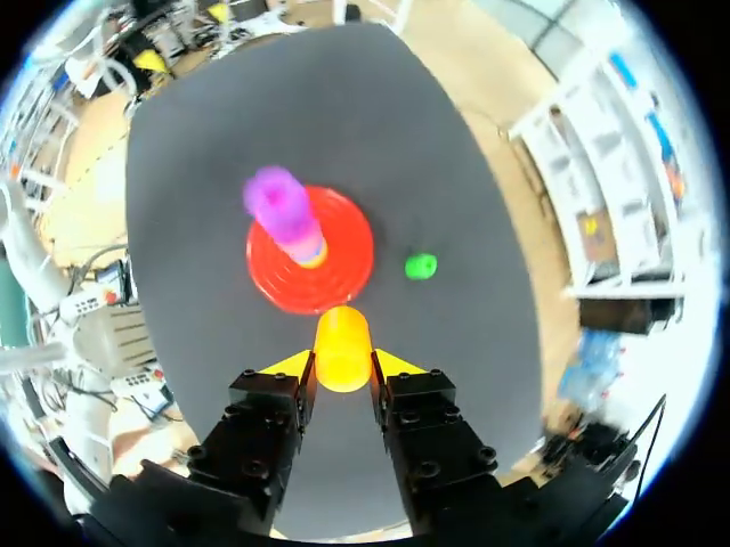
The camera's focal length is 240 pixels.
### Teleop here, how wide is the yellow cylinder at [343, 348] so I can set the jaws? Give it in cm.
2.7 cm

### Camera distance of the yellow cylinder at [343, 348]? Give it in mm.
106 mm

